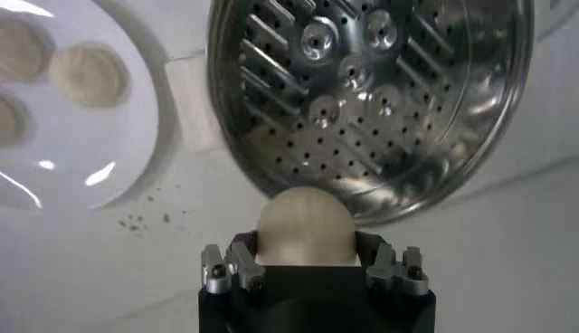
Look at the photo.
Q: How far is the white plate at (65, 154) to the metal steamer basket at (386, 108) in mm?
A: 458
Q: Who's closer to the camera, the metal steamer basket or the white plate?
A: metal steamer basket
